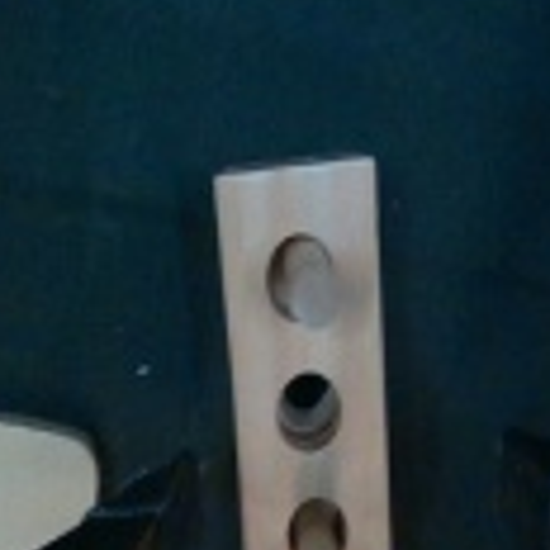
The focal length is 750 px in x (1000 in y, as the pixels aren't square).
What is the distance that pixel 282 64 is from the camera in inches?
5.83

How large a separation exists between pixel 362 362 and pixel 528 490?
0.04 meters

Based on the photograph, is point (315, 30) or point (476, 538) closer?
point (315, 30)

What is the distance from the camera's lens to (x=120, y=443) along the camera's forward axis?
158mm

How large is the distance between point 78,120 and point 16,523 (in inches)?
2.51

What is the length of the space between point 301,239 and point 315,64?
2.9 cm

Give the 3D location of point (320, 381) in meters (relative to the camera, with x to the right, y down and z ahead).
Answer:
(0.009, 0.016, 0.149)

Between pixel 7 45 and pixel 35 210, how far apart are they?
0.92 inches

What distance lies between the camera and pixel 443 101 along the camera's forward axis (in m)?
0.15

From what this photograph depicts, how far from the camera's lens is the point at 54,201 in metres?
0.15

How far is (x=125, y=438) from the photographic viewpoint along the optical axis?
0.16 m

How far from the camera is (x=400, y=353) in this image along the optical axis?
16.0cm

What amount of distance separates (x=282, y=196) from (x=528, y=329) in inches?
2.50

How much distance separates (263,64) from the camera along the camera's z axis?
0.15 metres

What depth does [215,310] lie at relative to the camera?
15.5 centimetres

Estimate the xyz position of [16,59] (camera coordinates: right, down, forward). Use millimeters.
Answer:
(-48, -30, 145)

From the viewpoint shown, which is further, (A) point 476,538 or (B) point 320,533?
(A) point 476,538

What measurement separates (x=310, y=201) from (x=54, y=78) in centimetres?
5.2

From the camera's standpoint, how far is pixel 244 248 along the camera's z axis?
13.5cm

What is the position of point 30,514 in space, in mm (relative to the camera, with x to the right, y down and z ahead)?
(-51, 38, 156)
